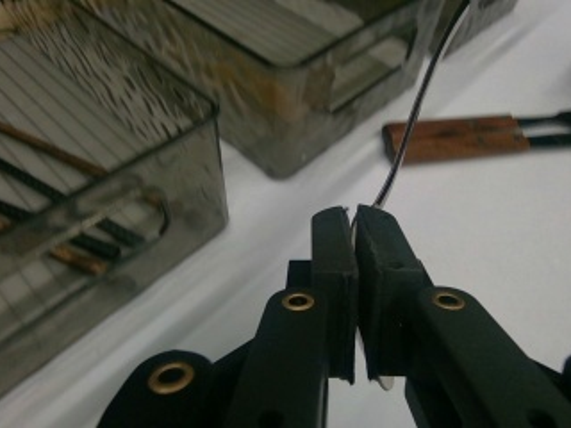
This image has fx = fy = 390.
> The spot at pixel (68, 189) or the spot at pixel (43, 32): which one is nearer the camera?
the spot at pixel (68, 189)
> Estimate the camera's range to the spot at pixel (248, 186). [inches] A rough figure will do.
9 inches.
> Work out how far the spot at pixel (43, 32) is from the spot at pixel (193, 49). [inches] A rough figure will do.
Close to 5 inches.
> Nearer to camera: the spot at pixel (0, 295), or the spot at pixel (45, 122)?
I'd say the spot at pixel (0, 295).
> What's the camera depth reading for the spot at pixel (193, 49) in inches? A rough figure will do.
It's roughly 8 inches from the lens.
